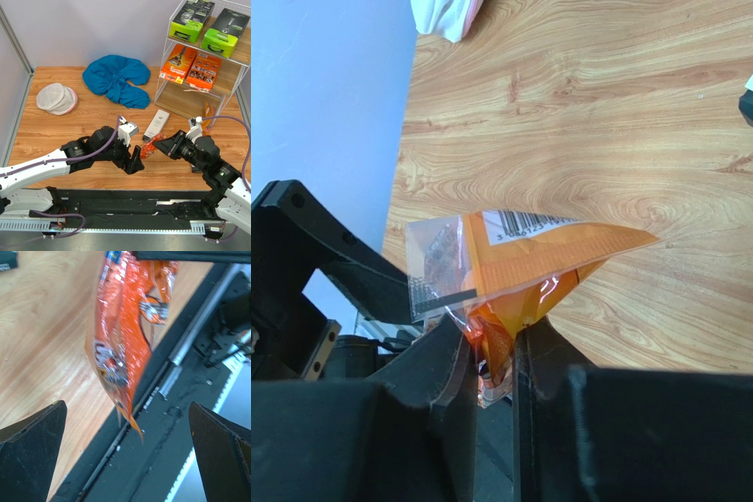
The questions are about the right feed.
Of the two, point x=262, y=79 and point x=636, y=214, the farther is point x=262, y=79.
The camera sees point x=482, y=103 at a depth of 22 inches.
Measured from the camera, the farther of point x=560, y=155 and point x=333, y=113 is point x=333, y=113.
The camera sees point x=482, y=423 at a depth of 19 inches.
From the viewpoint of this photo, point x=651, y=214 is 13 inches away.
